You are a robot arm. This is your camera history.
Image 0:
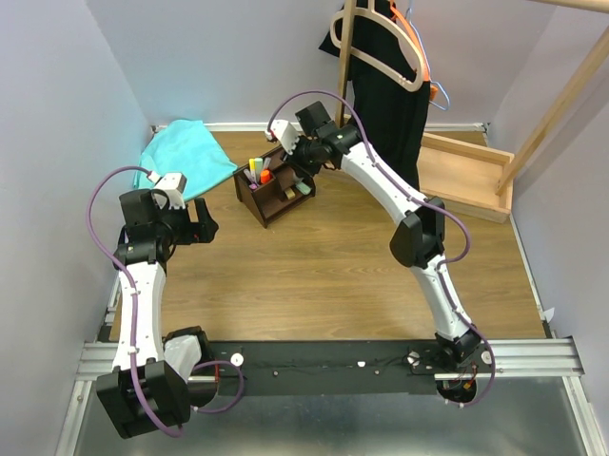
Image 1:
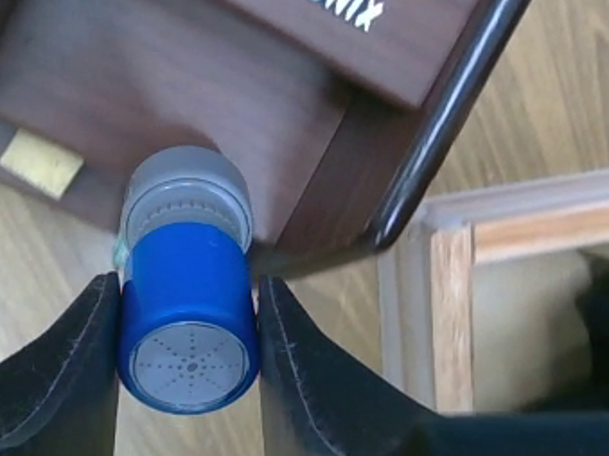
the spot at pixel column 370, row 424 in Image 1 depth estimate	0.08 metres
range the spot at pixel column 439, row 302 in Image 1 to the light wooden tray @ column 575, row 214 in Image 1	0.06 metres
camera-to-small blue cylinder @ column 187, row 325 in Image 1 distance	0.12 metres
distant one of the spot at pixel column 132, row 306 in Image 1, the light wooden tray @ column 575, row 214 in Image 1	the light wooden tray @ column 575, row 214 in Image 1
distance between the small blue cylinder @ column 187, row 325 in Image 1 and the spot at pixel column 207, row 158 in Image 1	0.06 metres
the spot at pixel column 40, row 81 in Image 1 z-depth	0.17 metres
